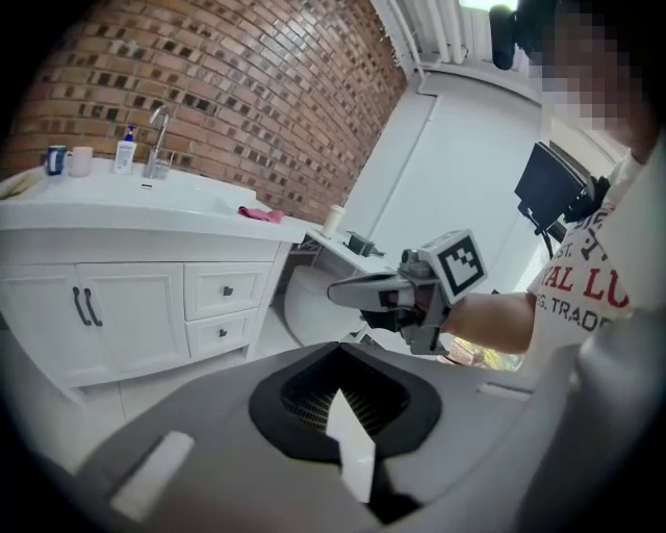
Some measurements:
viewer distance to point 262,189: 96.8 centimeters
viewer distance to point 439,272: 15.1 centimeters
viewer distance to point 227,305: 51.8 centimeters
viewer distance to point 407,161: 137.3 centimeters
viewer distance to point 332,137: 113.9 centimeters
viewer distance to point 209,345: 50.3 centimeters
